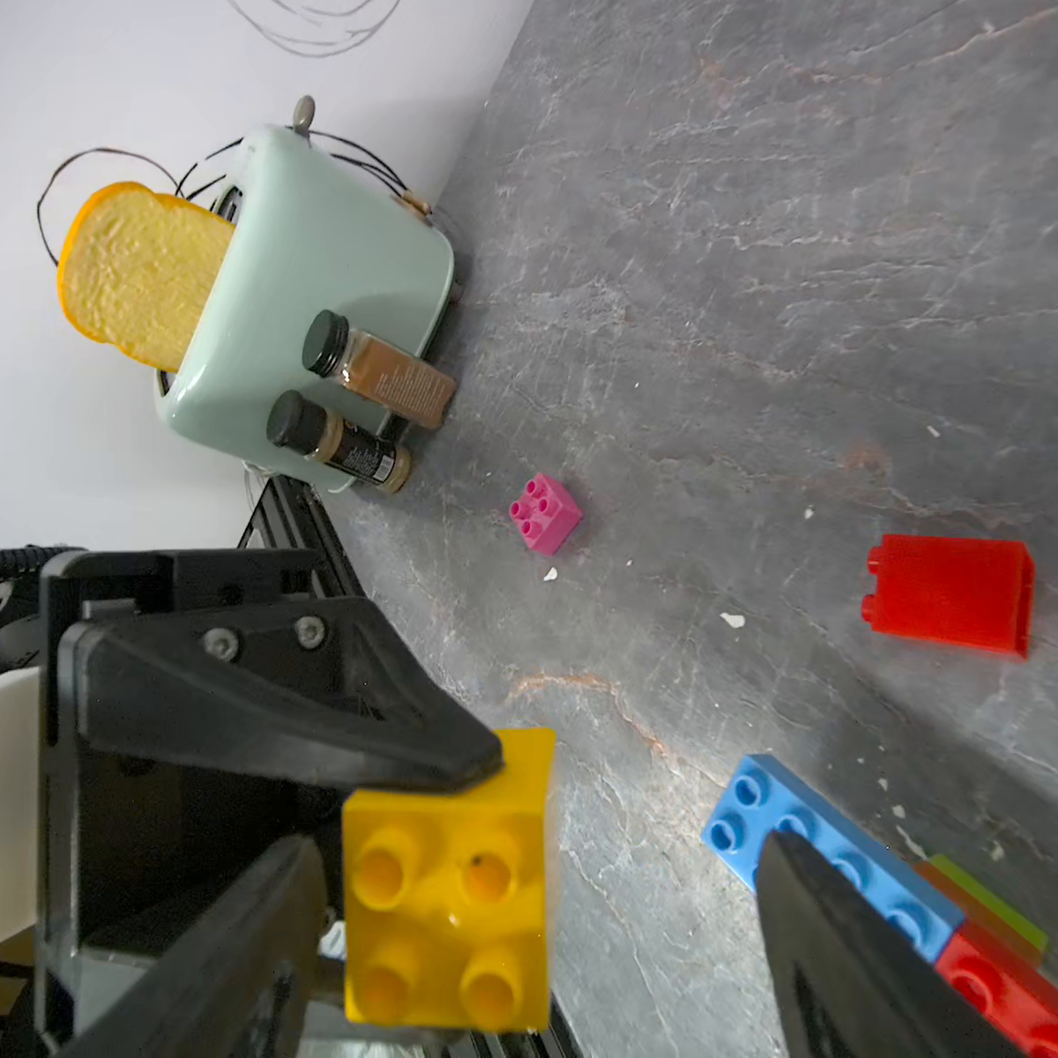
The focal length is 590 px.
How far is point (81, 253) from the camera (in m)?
0.365
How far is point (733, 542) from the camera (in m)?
0.275
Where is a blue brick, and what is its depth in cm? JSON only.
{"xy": [769, 802], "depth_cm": 18.3}
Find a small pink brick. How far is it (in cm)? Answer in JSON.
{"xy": [546, 516], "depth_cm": 33.7}
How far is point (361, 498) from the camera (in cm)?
53.3
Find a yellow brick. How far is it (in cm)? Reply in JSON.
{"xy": [445, 857], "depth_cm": 9.2}
